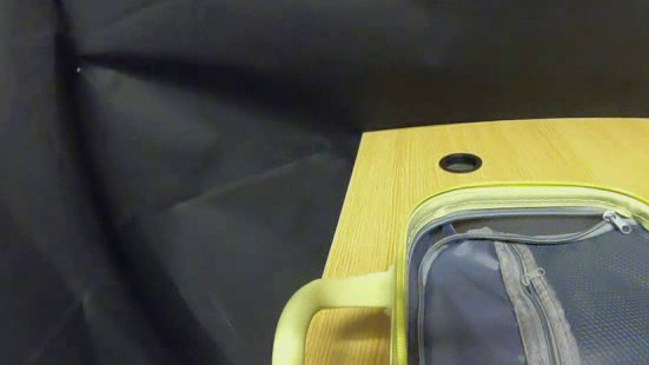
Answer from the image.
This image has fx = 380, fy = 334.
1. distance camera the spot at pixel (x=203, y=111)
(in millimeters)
Approx. 570 millimeters.
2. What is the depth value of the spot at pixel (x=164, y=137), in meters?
Approx. 0.573 meters.
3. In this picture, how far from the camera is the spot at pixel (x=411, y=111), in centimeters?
Approx. 58.1 centimeters.
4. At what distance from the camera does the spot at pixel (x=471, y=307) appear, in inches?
Approx. 8.9 inches.
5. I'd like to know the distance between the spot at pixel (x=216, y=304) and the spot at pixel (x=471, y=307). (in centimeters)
Approx. 59.9 centimeters.
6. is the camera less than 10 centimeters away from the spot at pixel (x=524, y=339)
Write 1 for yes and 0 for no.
0
